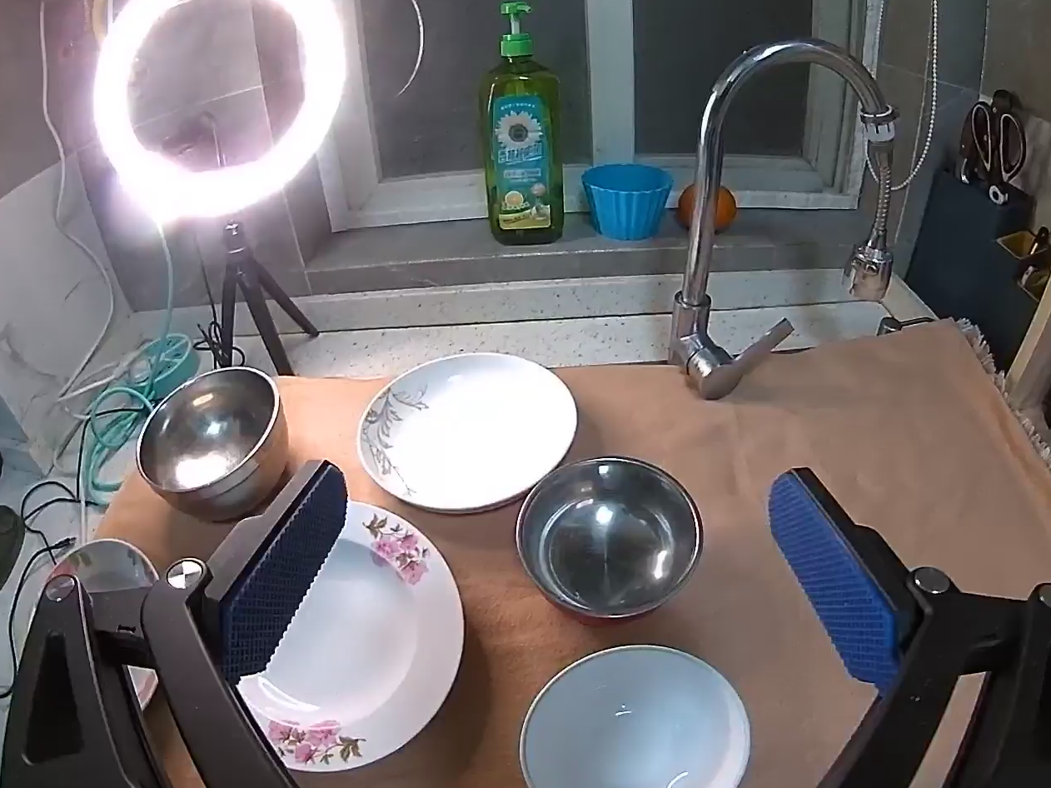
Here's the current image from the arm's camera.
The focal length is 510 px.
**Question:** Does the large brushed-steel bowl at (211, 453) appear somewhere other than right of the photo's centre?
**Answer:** yes

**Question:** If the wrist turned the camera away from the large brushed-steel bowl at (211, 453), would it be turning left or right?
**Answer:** right

